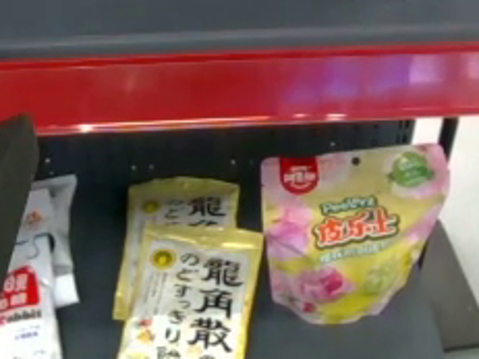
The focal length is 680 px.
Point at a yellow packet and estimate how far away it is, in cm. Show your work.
Pixel: (187, 326)
Opposite edges: (136, 300), (249, 317)
Size in pixels = √((249 − 136)² + (317 − 300)²) = 114 px
Real size ≈ 12.2 cm
Depth = focal length × real size ÷ size in pixels = 680 × 12.2 ÷ 114 = 72.8 cm
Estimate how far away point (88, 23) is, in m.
0.36
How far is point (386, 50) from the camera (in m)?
0.36
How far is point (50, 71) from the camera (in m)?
0.35
